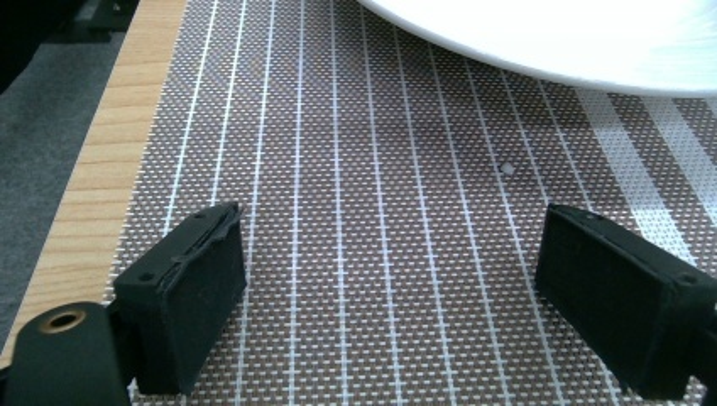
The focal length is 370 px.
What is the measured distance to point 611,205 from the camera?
0.11 metres

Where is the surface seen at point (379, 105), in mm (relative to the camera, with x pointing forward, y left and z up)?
(130, -7, 35)

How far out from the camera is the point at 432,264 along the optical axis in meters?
0.10

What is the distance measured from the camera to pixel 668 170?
0.12 m

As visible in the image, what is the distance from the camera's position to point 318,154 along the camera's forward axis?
0.12m

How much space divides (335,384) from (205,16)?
0.15 metres

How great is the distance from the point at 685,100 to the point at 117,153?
7.87 inches

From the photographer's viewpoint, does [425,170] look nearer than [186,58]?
Yes

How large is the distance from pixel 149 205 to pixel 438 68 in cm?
11.1

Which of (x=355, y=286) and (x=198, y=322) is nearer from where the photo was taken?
(x=198, y=322)

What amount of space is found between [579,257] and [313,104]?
0.10 metres

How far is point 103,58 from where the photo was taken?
105.3cm

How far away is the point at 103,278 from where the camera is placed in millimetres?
100

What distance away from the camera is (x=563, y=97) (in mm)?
133

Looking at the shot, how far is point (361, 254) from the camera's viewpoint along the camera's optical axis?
103mm

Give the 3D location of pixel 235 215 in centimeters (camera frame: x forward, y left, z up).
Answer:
(8.5, 2.8, -0.3)

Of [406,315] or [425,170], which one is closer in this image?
[406,315]

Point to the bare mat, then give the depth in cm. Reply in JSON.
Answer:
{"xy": [381, 170], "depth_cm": 11.7}
